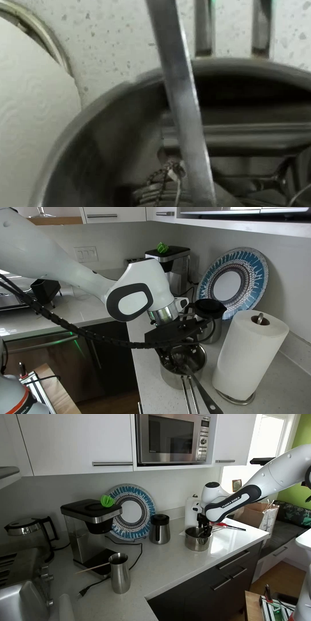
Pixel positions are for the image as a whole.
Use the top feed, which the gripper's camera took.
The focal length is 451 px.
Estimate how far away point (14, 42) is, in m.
0.252
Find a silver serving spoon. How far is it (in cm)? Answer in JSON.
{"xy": [182, 89], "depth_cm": 15.8}
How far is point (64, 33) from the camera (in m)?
0.289
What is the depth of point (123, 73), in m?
0.281
